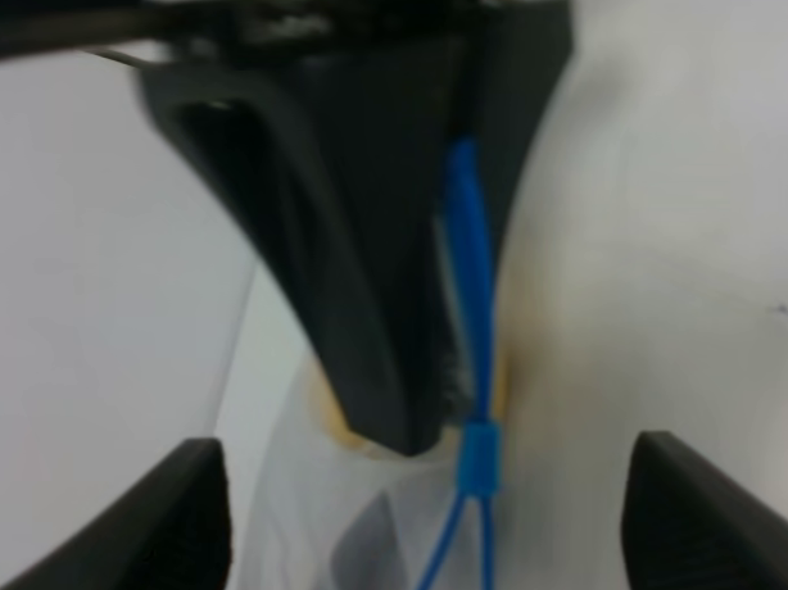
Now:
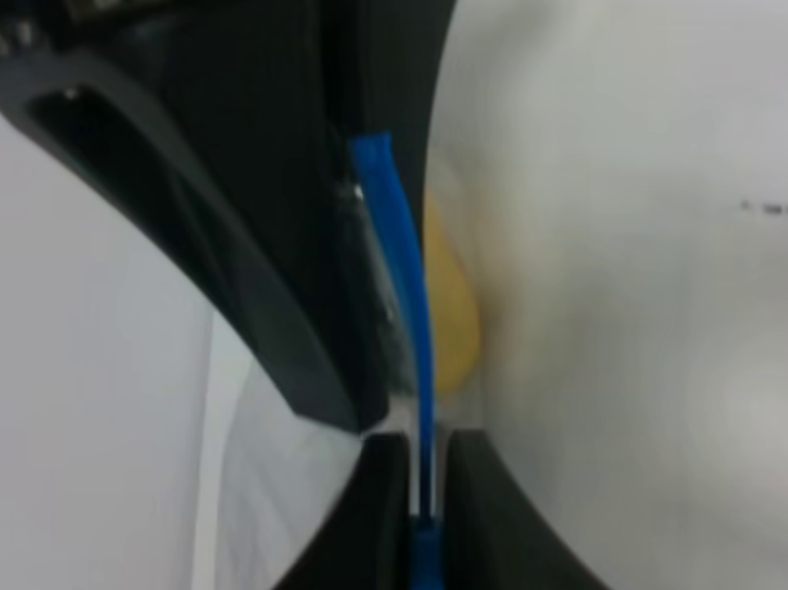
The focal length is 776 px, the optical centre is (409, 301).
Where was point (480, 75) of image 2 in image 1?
[538, 145]
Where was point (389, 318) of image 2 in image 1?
[457, 349]
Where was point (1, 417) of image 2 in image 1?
[23, 407]
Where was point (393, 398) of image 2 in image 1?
[446, 426]
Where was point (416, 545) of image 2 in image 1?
moved
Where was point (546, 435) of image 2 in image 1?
[559, 495]
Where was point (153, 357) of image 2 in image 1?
[176, 370]
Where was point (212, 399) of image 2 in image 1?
[226, 419]
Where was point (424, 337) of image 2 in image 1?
[487, 371]
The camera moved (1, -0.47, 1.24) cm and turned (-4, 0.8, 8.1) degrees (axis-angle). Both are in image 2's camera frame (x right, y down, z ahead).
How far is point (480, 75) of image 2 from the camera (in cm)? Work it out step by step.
Match in image 1: (538, 145)
Lens distortion: small
Without the rotation = (538, 145) rotated by (4, -0.8, -8.1) degrees = (502, 72)
Disparity in x = 502 - 480 = 22 px
Pixels from centre = 502 - 409 = 93 px
Depth = (focal length * move right - pixels from centre * move ahead) / disparity = (776 * 1 - 93 * 1.24) / 22 = (776 - 115.32) / 22 = 660.68 / 22 = 30.0 cm
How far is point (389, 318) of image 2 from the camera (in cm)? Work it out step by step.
Match in image 1: (457, 349)
Lens distortion: small
Without the rotation = (457, 349) rotated by (4, -0.8, -8.1) degrees = (449, 288)
Disparity in x = 449 - 389 = 60 px
Pixels from centre = 449 - 409 = 40 px
Depth = (focal length * move right - pixels from centre * move ahead) / disparity = (776 * 1 - 40 * 1.24) / 60 = (776 - 49.6) / 60 = 726.4 / 60 = 12.1 cm
